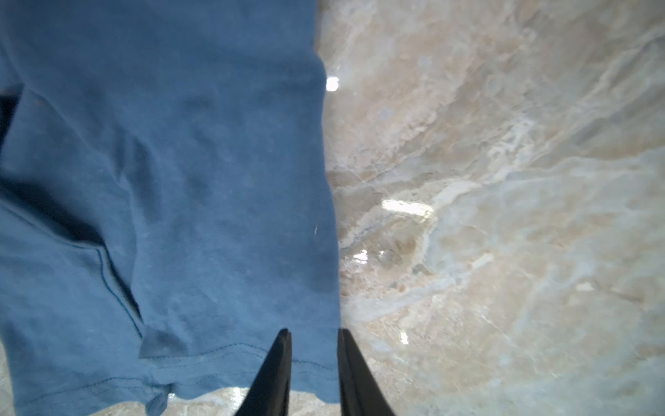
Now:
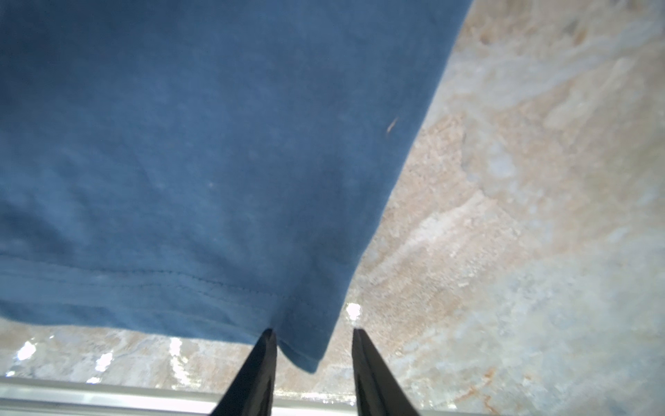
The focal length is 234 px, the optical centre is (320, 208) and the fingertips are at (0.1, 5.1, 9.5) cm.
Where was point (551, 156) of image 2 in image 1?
[413, 340]
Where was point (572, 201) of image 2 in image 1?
[443, 363]
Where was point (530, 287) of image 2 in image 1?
[438, 413]
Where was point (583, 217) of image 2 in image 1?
[458, 372]
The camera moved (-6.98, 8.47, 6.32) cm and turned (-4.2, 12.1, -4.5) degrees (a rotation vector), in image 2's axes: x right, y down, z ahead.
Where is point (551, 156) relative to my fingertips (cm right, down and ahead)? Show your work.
In image 1: (413, 340)
Lens distortion: small
Without the rotation = (413, 340) rotated by (4.2, -12.1, 4.5) degrees = (348, 316)
Disparity in x = 348 − 551 = -203 px
Pixels from centre = 348 − 320 = 28 px
Depth = (focal length × move right − pixels from centre × move ahead) ÷ disparity = (234 × (-6.98) − 28 × 6.32) ÷ (-203) = (-1633.32 − 176.96) ÷ (-203) = -1810.28 ÷ (-203) = 8.9 cm
Right of the camera ≈ 8.8 cm
Down from the camera ≈ -1.8 cm
Offset = (right, down, depth) − fingertips = (8.8, -1.8, 8.9) − (0.1, 5.1, 9.5) = (8.7, -6.9, -0.6) cm
Between the fingers? no
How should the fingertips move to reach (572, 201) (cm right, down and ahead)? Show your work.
In image 1: (443, 363)
Lens distortion: small
Without the rotation = (443, 363) rotated by (4.2, -12.1, 4.5) degrees = (372, 335)
Disparity in x = 372 − 572 = -200 px
Pixels from centre = 372 − 320 = 52 px
Depth = (focal length × move right − pixels from centre × move ahead) ÷ disparity = (234 × (-6.98) − 52 × 6.32) ÷ (-200) = (-1633.32 − 328.64) ÷ (-200) = -1961.96 ÷ (-200) = 9.8 cm
Right of the camera = (x − centre x) × depth ÷ focal length = (572 − 320) × 9.8 ÷ 234 = 10.6 cm
Down from the camera = (y − centre y) × depth ÷ focal length = (201 − 208) × 9.8 ÷ 234 = -0.3 cm
Offset = (right, down, depth) − fingertips = (10.6, -0.3, 9.8) − (0.1, 5.1, 9.5) = (10.5, -5.4, 0.3) cm
Between the fingers? no
